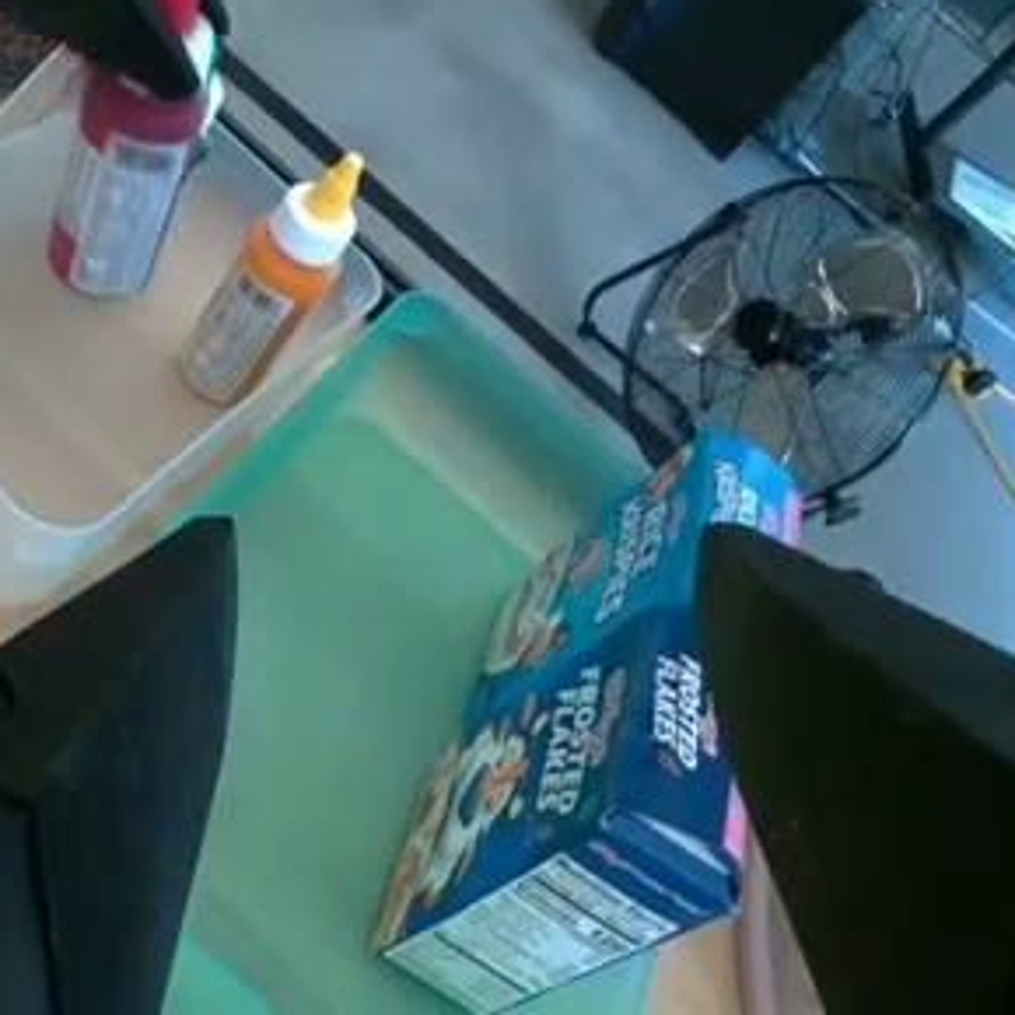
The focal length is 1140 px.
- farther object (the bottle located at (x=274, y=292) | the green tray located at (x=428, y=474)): the green tray
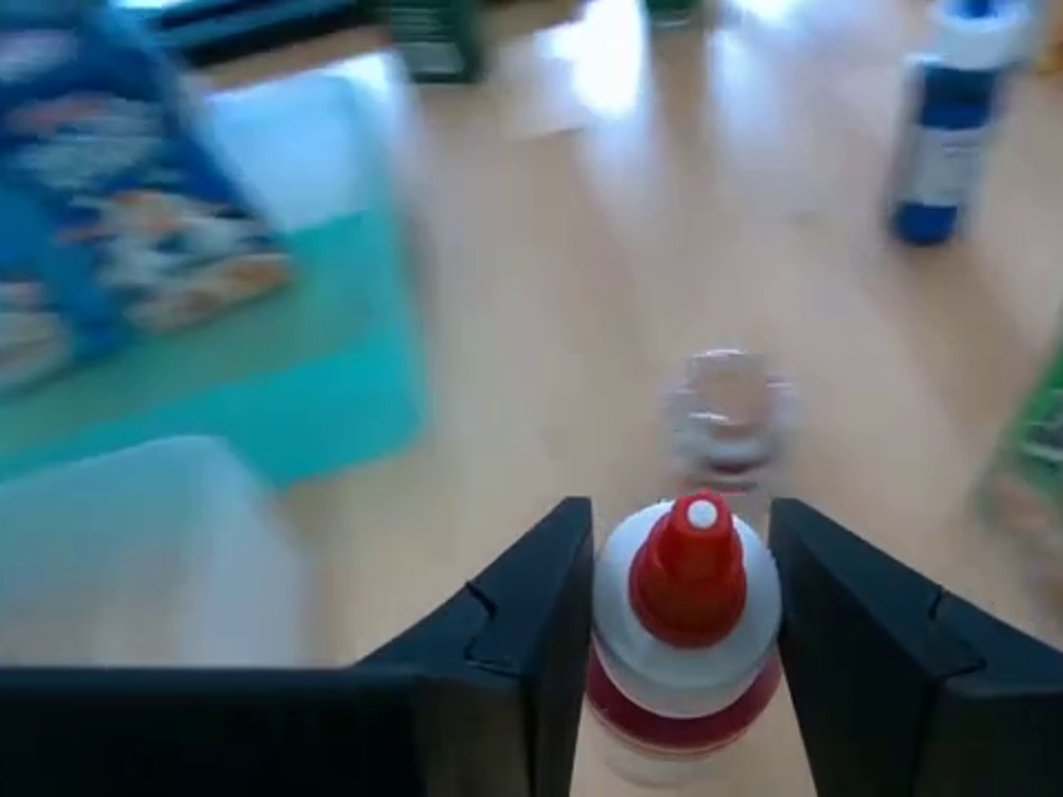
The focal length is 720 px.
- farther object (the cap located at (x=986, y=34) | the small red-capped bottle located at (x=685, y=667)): the cap
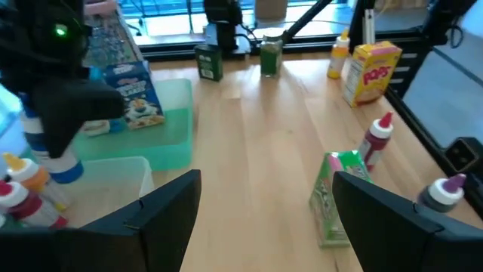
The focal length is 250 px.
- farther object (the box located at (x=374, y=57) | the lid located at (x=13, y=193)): the box
